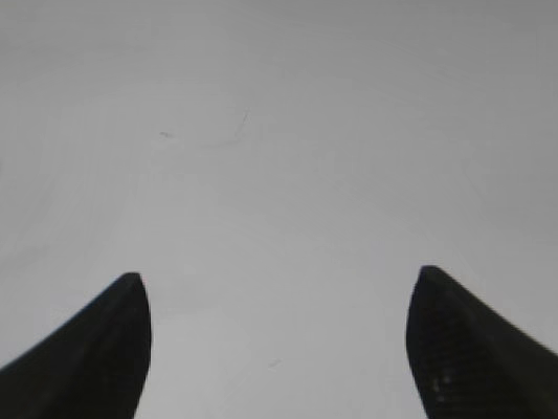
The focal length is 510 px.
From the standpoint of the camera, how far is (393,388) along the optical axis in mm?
310

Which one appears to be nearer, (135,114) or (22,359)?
(22,359)

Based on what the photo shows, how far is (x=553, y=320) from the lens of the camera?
333 mm

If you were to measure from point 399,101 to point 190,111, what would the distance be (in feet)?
0.62

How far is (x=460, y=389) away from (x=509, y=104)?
41.9 centimetres

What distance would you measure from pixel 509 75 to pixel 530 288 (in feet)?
0.74

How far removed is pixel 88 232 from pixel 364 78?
281mm

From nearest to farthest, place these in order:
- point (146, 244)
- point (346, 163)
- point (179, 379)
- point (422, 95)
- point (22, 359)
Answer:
point (22, 359) → point (179, 379) → point (146, 244) → point (346, 163) → point (422, 95)

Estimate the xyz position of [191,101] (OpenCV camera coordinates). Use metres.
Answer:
(-0.080, -0.099, 0.471)

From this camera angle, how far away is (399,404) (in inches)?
11.98

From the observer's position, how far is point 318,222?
0.39 meters

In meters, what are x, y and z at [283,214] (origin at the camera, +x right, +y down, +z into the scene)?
(0.003, 0.004, 0.391)

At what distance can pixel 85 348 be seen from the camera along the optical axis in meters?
0.09

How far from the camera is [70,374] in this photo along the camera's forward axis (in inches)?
3.07

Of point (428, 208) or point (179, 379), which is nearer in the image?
point (179, 379)

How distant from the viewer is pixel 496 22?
528 millimetres

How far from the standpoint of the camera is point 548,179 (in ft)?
1.32

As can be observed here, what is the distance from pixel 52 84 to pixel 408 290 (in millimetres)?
374

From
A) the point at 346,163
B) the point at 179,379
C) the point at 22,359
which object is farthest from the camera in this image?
the point at 346,163

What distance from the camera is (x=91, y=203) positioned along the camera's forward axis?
0.40 metres

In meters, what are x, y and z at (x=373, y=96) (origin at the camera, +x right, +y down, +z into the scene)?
(0.086, -0.103, 0.467)

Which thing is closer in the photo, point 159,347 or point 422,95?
point 159,347

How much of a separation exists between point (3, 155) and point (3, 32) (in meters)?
0.18
